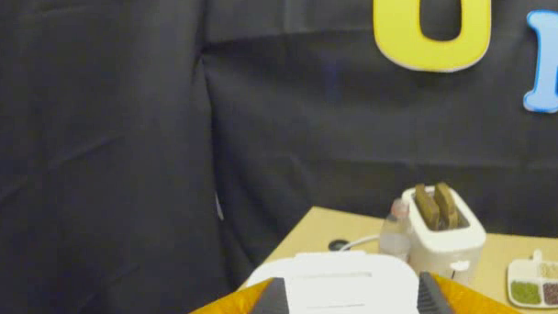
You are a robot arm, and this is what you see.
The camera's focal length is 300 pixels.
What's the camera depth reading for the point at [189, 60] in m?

around 0.659 m

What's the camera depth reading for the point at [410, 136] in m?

around 0.512 m

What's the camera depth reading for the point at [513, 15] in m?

around 0.333 m

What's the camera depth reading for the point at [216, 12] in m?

around 0.601 m

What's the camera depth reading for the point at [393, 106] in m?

around 0.507 m

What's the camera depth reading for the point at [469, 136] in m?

around 0.459 m

